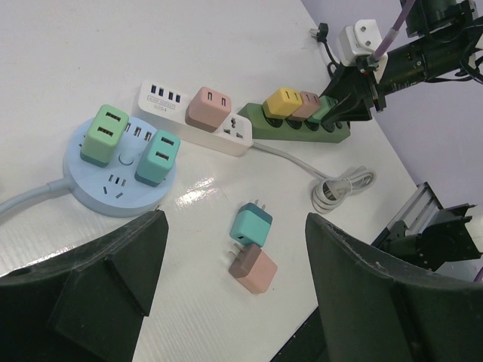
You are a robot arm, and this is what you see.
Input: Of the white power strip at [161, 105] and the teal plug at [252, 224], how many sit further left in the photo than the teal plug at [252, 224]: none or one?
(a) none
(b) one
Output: (b) one
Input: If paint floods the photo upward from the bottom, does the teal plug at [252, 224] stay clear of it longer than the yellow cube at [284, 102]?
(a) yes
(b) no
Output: (b) no
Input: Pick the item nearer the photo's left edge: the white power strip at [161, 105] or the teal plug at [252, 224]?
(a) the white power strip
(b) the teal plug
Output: (a) the white power strip
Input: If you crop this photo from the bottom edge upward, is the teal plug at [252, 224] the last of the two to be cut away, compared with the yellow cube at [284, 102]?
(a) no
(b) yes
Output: (a) no
